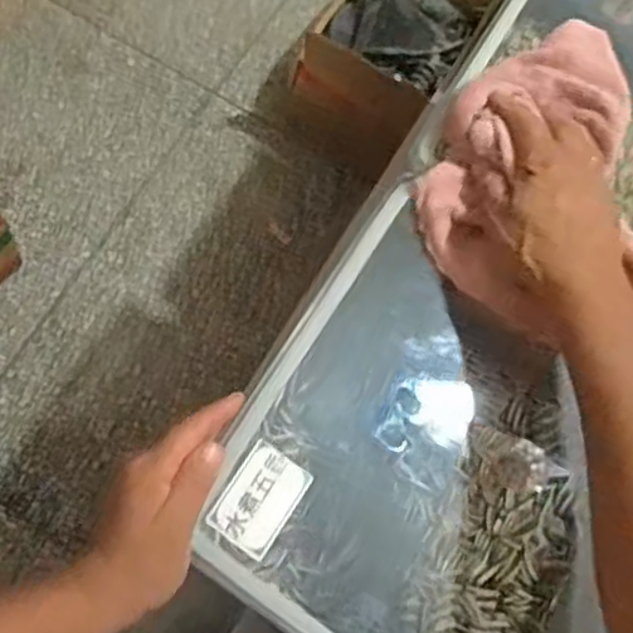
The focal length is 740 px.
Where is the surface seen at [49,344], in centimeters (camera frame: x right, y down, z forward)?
(-53.1, 5.5, 139.7)

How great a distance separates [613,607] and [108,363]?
1171mm

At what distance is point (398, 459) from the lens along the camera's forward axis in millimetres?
625

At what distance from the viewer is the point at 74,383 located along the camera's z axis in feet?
4.56

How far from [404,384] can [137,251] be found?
991mm

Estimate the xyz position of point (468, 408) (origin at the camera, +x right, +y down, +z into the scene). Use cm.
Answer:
(11.9, 7.4, 64.9)

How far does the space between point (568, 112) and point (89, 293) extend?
3.602ft

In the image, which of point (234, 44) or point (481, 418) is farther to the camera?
point (234, 44)

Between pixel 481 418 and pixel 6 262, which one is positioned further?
pixel 6 262

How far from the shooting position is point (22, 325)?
1.40 meters

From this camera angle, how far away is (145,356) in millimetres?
1445

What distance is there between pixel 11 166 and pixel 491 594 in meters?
1.30

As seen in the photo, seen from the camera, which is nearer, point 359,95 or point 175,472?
point 175,472

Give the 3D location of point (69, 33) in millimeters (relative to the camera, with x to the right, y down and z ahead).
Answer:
(-581, -671, 1641)

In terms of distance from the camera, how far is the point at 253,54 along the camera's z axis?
68.42 inches

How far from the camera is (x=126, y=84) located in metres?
1.63

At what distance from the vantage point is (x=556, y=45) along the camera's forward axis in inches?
22.78

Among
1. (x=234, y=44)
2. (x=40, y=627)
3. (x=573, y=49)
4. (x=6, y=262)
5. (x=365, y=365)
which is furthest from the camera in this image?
(x=234, y=44)

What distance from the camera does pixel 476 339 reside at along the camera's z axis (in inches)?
25.84

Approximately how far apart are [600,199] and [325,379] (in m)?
0.25

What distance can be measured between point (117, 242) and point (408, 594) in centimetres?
108.7

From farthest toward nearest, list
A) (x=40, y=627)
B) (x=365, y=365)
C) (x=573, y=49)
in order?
(x=365, y=365)
(x=573, y=49)
(x=40, y=627)

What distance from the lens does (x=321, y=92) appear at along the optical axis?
1.49 metres
